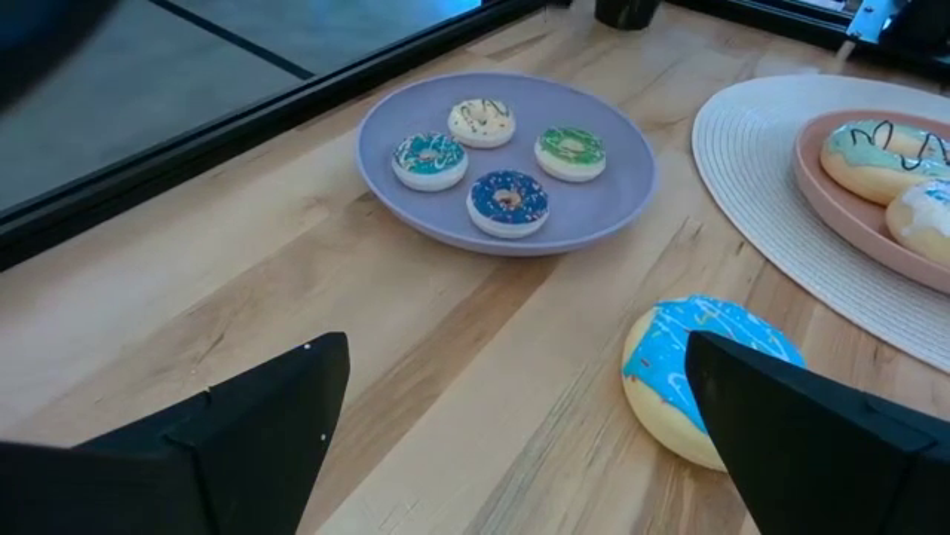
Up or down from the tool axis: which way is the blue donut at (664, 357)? down
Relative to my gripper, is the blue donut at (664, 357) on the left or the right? right
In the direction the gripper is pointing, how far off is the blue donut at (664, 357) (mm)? 84
